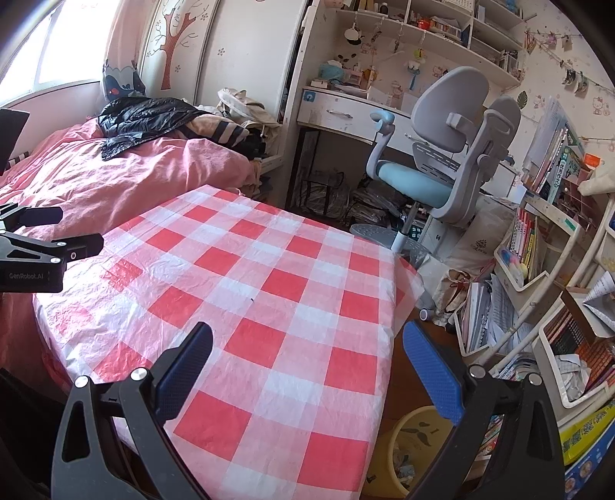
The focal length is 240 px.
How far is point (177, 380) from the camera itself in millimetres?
72

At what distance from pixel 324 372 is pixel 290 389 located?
0.045m

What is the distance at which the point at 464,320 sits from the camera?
2.478ft

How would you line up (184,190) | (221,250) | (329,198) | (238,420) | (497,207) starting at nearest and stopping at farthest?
1. (238,420)
2. (221,250)
3. (184,190)
4. (497,207)
5. (329,198)

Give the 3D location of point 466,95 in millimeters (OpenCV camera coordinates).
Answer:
(467, -479, 452)

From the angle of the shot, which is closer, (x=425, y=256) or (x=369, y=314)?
(x=369, y=314)

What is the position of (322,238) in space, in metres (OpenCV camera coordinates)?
(0.030, -0.041, 0.475)

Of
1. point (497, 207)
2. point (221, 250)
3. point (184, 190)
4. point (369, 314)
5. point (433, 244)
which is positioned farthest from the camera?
point (433, 244)

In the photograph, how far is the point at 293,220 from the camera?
0.508m

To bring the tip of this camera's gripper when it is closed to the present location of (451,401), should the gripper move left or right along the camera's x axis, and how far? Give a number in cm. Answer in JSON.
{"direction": "right", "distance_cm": 4.9}

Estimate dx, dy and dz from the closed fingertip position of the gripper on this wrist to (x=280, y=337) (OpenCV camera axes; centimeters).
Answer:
(-3.3, 5.7, 13.9)

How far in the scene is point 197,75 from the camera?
3.279 ft

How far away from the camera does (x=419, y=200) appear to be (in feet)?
2.186

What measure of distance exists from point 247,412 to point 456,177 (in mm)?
729

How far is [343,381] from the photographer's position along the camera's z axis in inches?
9.15

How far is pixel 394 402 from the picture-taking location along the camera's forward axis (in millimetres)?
605

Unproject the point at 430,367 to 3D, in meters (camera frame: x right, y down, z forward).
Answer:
(0.051, 0.045, 0.081)

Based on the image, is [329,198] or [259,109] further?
[329,198]

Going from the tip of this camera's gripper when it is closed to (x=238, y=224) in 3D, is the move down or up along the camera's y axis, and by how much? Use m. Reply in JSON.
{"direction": "up", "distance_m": 0.105}

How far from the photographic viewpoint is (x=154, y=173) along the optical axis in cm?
47.0

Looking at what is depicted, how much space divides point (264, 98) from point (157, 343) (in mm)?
1252

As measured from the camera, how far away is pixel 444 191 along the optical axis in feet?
2.018

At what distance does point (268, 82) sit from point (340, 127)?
1.522ft

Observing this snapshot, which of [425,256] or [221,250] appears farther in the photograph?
[425,256]

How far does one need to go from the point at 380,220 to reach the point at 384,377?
1.366 m

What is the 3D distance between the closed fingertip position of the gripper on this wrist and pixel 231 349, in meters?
0.153

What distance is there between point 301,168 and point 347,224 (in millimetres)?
471
